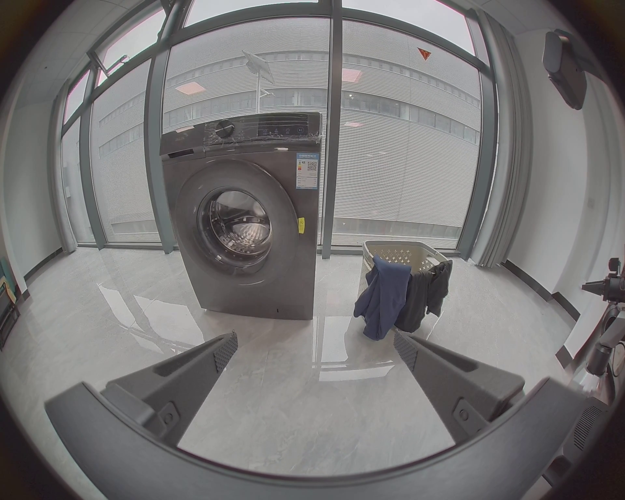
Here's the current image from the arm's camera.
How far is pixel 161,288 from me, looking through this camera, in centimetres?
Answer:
around 87.9 cm
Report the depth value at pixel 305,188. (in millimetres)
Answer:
around 502 mm
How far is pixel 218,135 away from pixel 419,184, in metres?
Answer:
around 1.444 m
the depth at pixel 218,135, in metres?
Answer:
around 0.415 m
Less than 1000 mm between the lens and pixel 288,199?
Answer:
yep
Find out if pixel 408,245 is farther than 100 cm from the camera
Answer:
nope
